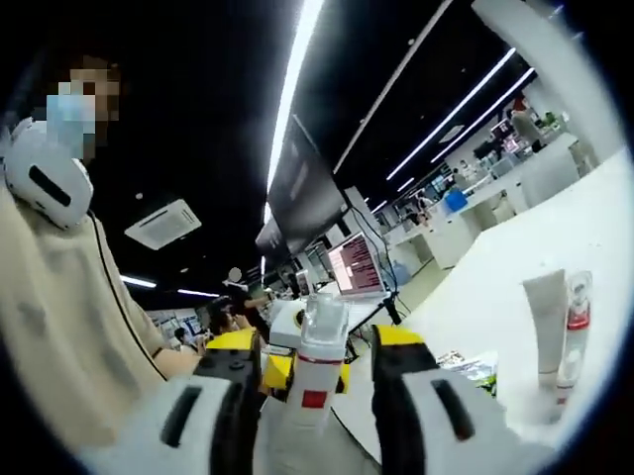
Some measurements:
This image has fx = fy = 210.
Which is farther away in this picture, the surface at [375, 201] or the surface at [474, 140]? surface at [375, 201]
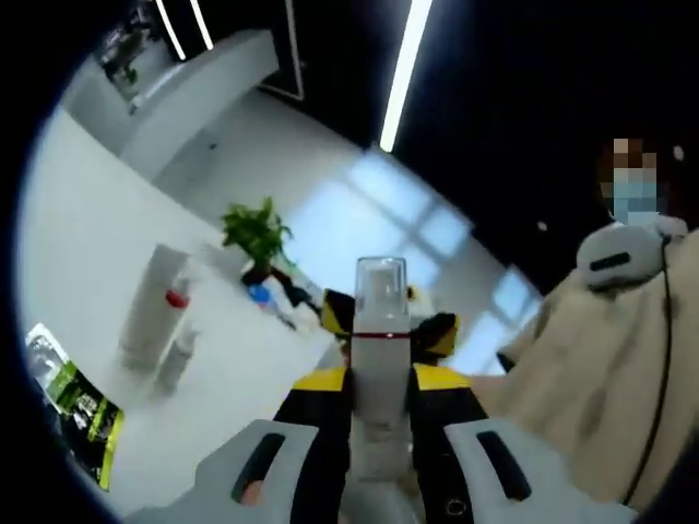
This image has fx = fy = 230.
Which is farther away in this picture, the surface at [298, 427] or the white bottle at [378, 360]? white bottle at [378, 360]
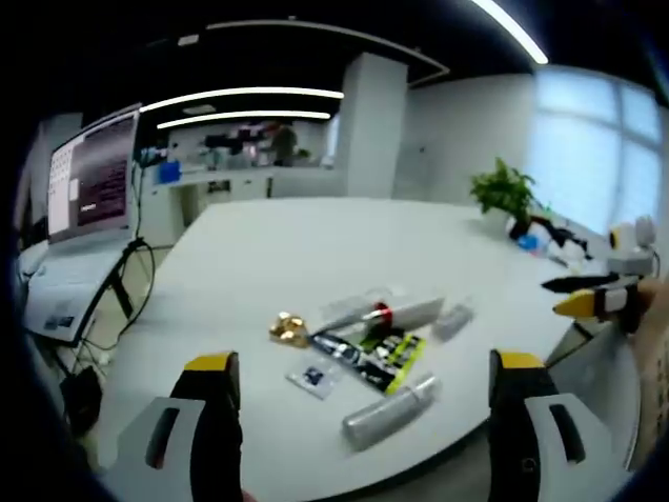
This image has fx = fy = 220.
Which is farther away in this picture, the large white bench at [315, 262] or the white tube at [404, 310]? large white bench
